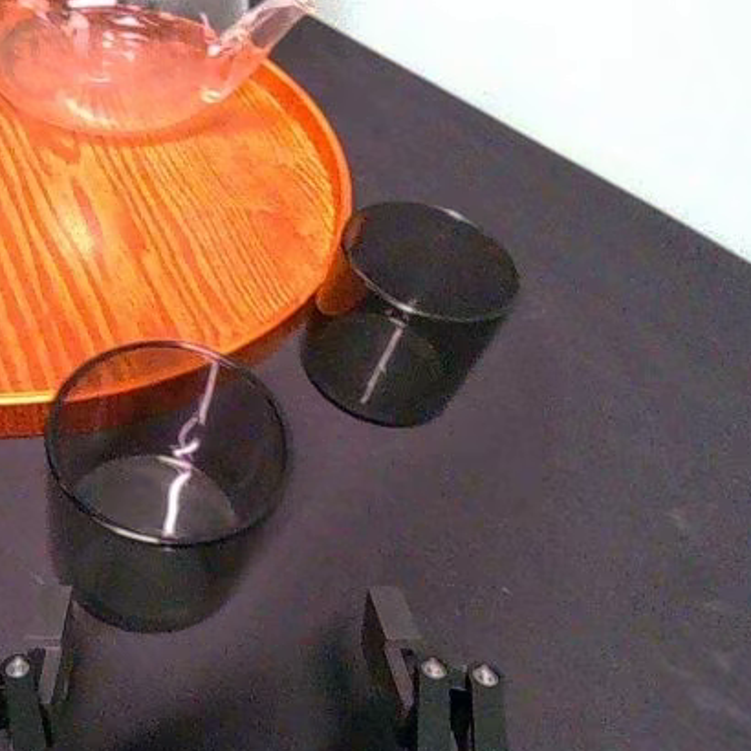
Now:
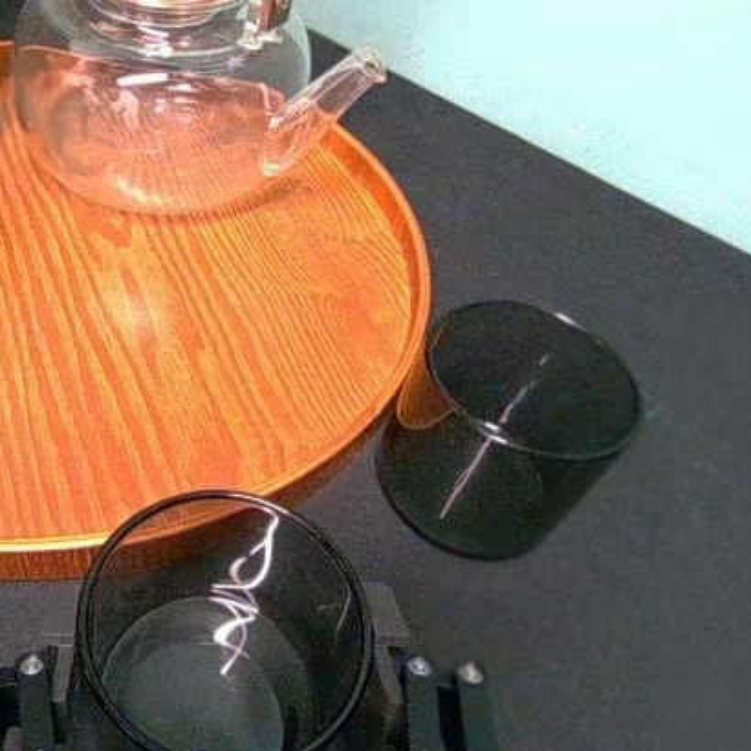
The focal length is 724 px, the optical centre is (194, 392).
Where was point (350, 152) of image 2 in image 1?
[283, 88]
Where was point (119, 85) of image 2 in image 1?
[71, 7]
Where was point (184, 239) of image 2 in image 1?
[129, 158]
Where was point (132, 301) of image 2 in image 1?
[82, 210]
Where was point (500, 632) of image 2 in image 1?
[403, 481]
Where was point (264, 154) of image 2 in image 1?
[203, 82]
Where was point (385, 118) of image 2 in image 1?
[317, 63]
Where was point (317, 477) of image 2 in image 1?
[248, 354]
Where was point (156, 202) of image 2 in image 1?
[104, 124]
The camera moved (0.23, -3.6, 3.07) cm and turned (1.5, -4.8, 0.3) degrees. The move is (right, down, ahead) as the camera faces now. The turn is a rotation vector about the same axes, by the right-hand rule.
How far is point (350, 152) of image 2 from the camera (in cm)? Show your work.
Same point in image 1: (283, 88)
Lens distortion: small
Without the rotation = (283, 88) rotated by (-1.5, 4.8, -0.3) degrees = (343, 105)
Parallax in y = 105 − 152 = -47 px
Pixels from centre = 105 − 392 = -287 px
Depth = (focal length × move down − pixels from centre × move ahead) / parallax = (724 × (-3.6) − (-287) × 3.07) / (-47) = (-2606.4 − (-881.09)) / (-47) = -1725.31 / (-47) = 36.7 cm
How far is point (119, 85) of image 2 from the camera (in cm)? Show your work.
Same point in image 1: (71, 7)
Lens distortion: small
Without the rotation = (71, 7) rotated by (-1.5, 4.8, -0.3) degrees = (132, 35)
Parallax in y = 35 − 85 = -50 px
Pixels from centre = 35 − 392 = -357 px
Depth = (focal length × move down − pixels from centre × move ahead) / parallax = (724 × (-3.6) − (-357) × 3.07) / (-50) = (-2606.4 − (-1095.99)) / (-50) = -1510.41 / (-50) = 30.2 cm
